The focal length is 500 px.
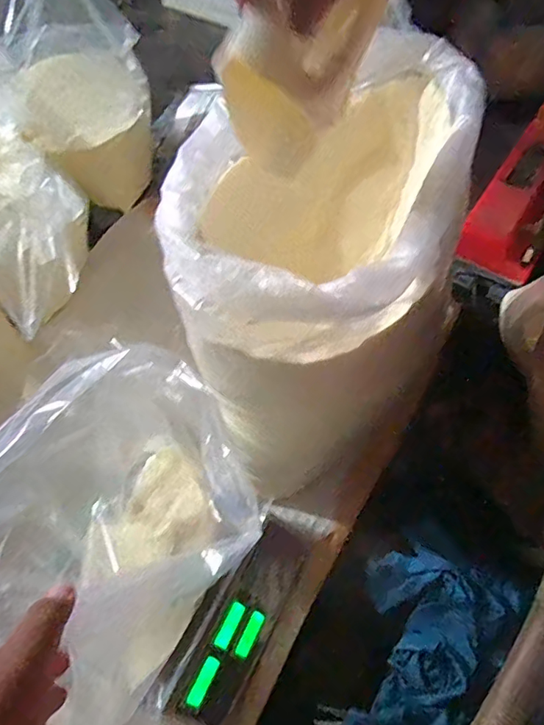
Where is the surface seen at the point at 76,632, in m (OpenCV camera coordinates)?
(-0.214, 0.296, 0.552)

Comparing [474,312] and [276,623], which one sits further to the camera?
[474,312]

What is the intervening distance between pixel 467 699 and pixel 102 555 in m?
0.484

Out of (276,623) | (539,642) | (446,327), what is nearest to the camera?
(539,642)

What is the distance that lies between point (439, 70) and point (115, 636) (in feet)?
2.395

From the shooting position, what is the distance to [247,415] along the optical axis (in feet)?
2.245

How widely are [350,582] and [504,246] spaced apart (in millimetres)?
636

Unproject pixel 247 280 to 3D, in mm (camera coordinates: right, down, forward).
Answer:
(-19, -65, 411)

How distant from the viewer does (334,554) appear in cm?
72.4

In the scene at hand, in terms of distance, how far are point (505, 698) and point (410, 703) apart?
0.576 feet

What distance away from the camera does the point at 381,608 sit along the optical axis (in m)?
0.684

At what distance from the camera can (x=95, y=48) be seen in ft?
3.166

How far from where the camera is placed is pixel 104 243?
3.544ft

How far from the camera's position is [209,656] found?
0.624 meters

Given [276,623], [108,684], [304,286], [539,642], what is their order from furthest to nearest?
[276,623] → [108,684] → [539,642] → [304,286]

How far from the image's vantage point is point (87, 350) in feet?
2.674

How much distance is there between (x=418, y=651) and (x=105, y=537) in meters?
0.422

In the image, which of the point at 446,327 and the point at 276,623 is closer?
the point at 276,623

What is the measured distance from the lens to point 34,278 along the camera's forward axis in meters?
0.828

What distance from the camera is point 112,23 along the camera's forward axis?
3.108ft

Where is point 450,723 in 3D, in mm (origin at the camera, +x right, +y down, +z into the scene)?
(222, 451, 591)

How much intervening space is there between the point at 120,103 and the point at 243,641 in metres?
0.999

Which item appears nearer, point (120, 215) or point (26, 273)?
point (26, 273)
